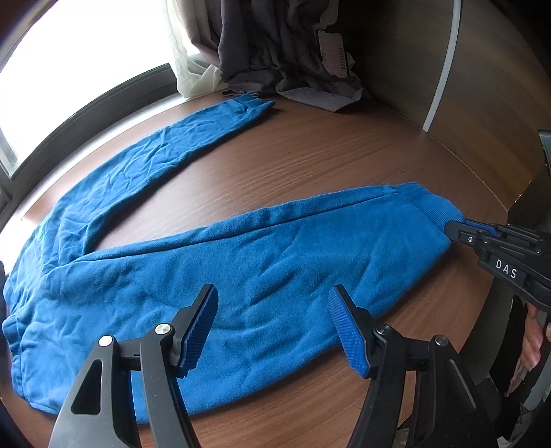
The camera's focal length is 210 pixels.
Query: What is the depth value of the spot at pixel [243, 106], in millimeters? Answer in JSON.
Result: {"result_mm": 322}
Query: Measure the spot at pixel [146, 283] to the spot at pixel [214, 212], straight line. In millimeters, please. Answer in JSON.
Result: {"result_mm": 99}
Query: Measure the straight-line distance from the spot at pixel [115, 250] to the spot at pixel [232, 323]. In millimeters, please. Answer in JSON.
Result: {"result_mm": 145}
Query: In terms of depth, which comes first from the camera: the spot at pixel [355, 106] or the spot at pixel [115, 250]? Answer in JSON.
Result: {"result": "spot at pixel [115, 250]"}
